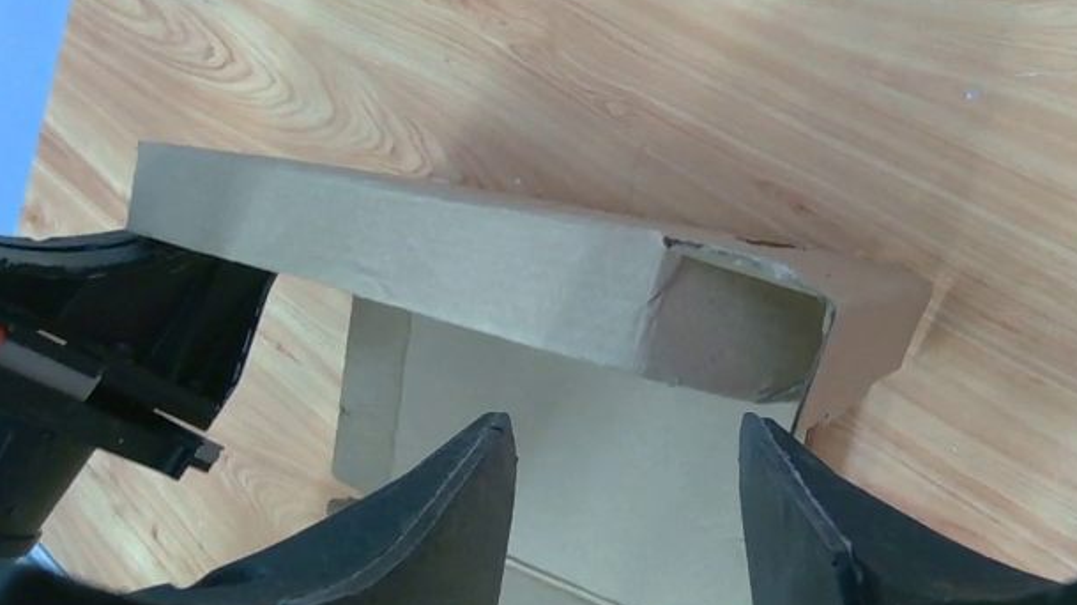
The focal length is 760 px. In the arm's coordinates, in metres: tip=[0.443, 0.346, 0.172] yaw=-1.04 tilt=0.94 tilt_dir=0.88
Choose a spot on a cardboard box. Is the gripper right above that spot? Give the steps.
Cardboard box: at (625, 328)
Spot straight below the gripper: (788, 379)
Offset right in the image ≈ 0.001 m
Offset up in the image ≈ 0.020 m
Image right, in the arm's axes = (cos(yaw), sin(yaw)) = (cos(-1.04), sin(-1.04)) = (0.506, -0.862)
Image up, in the arm's axes = (-sin(yaw), cos(yaw)) = (0.862, 0.506)
Move = offset right * image right + offset up * image up = 0.001 * (0.506, -0.862) + 0.020 * (0.862, 0.506) = (0.018, 0.009) m
Target = tip + move = (0.443, 0.346) + (0.018, 0.009) = (0.461, 0.355) m
Distance to move = sqrt(0.018^2 + 0.009^2) = 0.02012 m
Lined up (within 0.02 m)? 0.02012 >= 0.02, so no
